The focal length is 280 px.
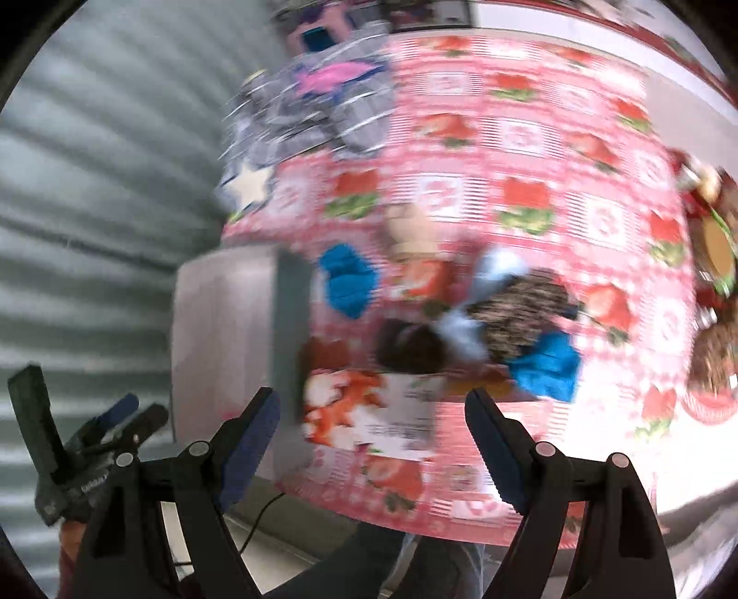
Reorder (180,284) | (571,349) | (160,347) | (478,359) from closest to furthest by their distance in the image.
1. (571,349)
2. (478,359)
3. (180,284)
4. (160,347)

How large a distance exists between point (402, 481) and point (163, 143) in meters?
1.04

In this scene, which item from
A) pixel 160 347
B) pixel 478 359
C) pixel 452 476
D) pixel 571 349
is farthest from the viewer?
pixel 160 347

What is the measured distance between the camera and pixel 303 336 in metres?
0.36

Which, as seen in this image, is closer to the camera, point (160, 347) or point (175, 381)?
point (175, 381)

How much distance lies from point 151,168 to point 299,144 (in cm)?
58.0

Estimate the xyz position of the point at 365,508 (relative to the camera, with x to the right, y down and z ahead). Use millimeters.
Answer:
(-9, 255, 305)

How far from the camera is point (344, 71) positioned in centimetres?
34.7

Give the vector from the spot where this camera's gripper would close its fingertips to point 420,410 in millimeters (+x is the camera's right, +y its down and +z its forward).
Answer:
(46, 60, 137)

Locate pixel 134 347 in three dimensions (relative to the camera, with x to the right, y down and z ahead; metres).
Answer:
(-0.672, 0.099, 0.589)

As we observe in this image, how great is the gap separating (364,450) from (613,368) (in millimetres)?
321

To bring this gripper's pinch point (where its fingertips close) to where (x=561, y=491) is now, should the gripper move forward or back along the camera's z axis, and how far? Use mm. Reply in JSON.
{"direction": "back", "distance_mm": 78}

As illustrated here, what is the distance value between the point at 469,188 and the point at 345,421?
329 mm

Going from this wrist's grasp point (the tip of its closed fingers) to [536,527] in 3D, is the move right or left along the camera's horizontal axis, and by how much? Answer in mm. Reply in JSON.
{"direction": "right", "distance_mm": 37}

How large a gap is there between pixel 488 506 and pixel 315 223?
0.46m

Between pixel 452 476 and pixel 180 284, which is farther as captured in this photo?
pixel 180 284

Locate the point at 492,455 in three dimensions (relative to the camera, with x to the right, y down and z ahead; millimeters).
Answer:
(41, 49, 82)

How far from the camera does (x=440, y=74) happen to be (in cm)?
37.4

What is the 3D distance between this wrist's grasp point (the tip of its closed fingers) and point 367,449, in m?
0.18

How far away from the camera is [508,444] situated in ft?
0.24

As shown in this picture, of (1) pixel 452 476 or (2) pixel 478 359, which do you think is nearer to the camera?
(1) pixel 452 476

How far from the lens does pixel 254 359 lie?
11.95 inches

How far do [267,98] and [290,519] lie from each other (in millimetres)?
1141

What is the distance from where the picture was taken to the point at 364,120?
34.9 cm

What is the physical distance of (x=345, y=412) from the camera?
0.941 feet

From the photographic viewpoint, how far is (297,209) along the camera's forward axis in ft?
1.37

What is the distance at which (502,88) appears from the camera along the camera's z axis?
33.6cm
